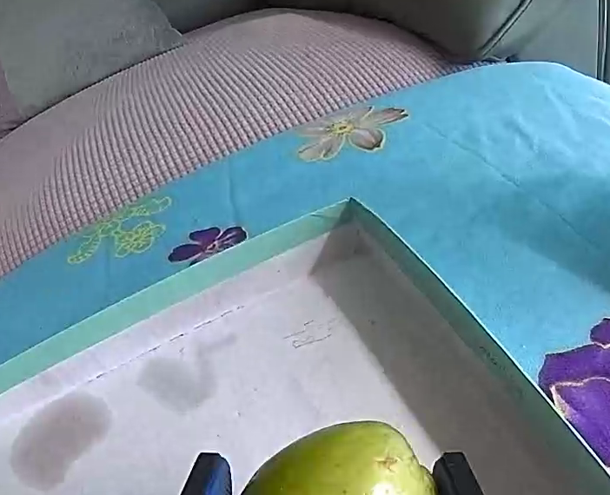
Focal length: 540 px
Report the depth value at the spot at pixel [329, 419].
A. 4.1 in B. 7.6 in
B

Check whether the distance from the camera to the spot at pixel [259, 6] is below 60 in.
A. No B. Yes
B

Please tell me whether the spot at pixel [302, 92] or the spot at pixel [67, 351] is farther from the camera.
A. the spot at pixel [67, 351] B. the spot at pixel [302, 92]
B

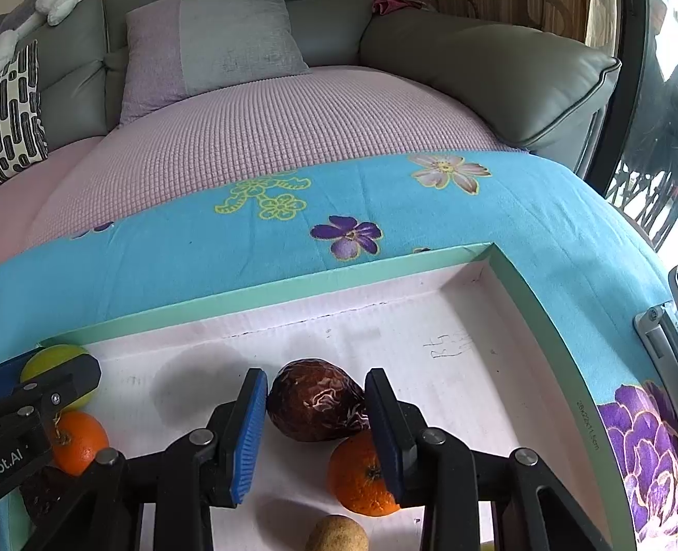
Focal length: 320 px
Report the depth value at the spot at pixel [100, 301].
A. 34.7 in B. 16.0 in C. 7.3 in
C

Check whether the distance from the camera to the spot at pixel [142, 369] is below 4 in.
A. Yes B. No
B

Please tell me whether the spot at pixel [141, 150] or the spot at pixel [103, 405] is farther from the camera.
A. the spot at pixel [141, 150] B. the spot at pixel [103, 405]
A

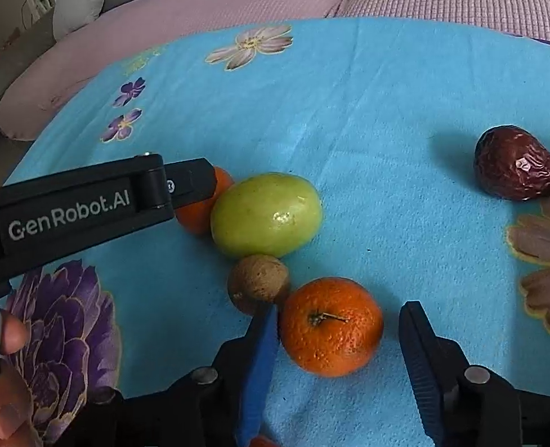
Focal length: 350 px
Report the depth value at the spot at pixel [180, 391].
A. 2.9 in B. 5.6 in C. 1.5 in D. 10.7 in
A

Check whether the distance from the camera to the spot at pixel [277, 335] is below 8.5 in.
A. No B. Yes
B

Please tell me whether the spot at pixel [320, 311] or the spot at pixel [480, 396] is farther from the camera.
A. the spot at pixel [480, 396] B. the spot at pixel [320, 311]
B

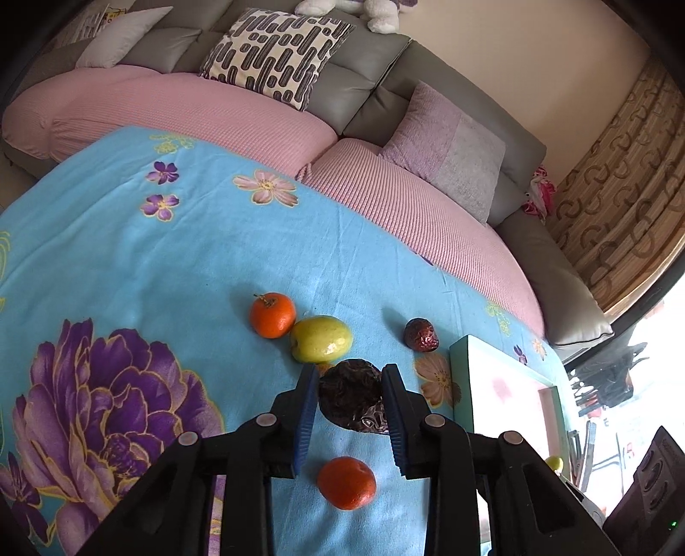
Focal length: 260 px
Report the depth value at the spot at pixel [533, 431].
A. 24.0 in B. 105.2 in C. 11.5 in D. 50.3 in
C

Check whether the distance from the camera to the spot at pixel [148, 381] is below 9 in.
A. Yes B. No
A

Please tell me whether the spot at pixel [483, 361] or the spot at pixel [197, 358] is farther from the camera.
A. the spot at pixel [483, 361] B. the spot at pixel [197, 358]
A

